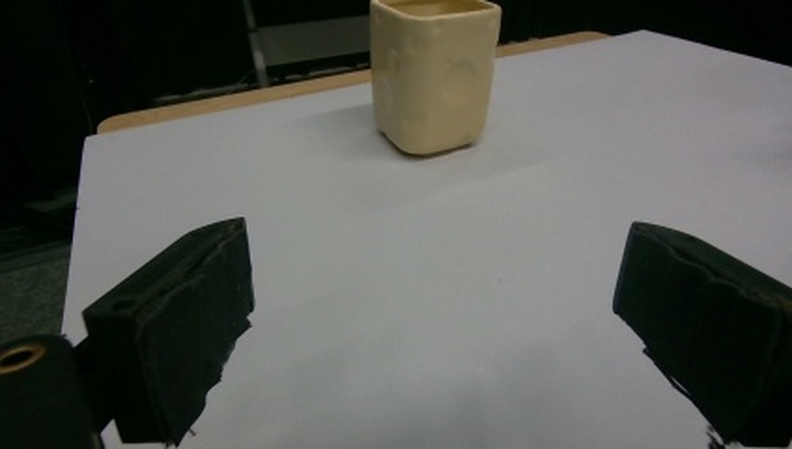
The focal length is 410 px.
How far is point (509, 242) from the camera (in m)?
0.264
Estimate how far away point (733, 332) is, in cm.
6.6
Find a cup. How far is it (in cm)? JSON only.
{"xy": [432, 34], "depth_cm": 27.8}
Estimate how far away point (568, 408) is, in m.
0.180
